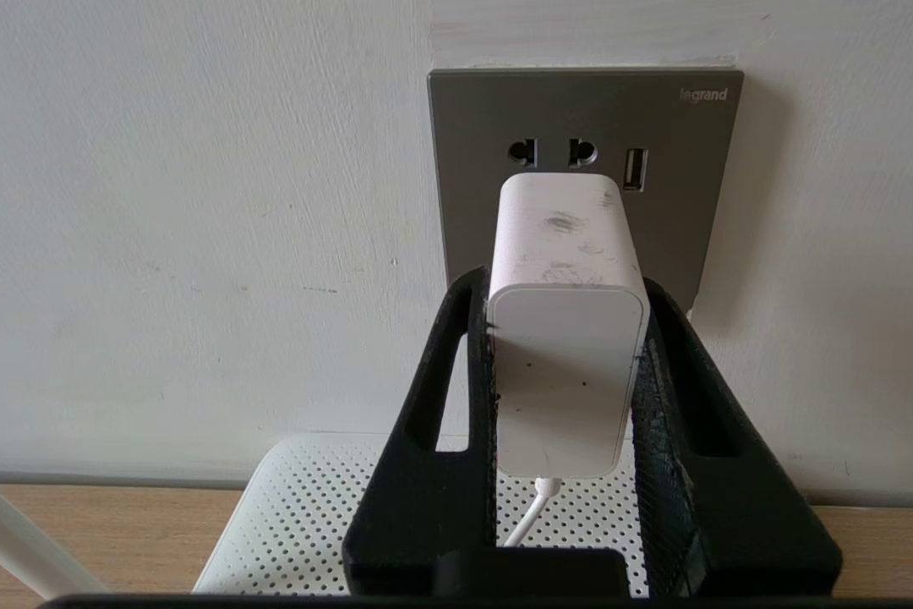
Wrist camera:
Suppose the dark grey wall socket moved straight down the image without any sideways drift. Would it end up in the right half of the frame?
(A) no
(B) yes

(B)

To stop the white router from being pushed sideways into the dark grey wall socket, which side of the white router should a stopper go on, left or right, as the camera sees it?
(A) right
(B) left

(A)

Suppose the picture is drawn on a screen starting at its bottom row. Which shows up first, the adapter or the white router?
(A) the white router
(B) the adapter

(A)

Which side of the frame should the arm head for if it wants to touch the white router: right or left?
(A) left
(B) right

(A)

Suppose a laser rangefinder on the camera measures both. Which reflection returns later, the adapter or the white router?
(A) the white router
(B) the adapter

(A)

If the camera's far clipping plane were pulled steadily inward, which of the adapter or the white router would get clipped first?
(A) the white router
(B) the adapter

(A)

